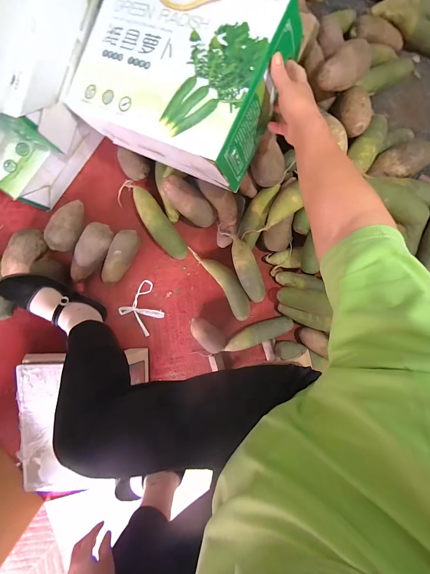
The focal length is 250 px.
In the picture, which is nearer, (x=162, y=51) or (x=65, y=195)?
(x=162, y=51)

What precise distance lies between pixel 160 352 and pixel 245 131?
23.21 inches

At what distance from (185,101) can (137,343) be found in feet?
1.92

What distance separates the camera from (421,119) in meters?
0.72

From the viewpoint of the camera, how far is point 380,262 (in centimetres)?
23.1

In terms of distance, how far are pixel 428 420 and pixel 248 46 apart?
19.98 inches

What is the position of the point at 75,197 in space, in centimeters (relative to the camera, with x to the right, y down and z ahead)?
(-39.5, -25.4, 72.2)

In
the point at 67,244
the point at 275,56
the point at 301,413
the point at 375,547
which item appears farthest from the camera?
the point at 67,244

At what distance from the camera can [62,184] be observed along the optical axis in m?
0.66

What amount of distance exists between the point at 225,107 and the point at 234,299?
0.45m

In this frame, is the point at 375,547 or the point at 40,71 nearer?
the point at 375,547

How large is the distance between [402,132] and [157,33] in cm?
56.6

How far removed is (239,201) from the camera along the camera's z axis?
0.65m

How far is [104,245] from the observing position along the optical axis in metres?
0.66

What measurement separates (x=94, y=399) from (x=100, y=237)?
0.40 metres

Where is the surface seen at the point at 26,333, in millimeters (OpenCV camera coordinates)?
(-552, 137, 749)

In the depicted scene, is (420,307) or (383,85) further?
(383,85)

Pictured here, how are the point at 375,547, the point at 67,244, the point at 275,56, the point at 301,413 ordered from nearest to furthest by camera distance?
the point at 375,547
the point at 301,413
the point at 275,56
the point at 67,244

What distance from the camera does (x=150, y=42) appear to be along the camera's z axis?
44.2 centimetres

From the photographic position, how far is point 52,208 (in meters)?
0.69

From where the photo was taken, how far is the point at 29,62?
41.2 cm

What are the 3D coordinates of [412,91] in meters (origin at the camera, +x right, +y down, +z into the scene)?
(0.547, -0.538, 0.705)

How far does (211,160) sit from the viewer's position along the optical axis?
0.40 m
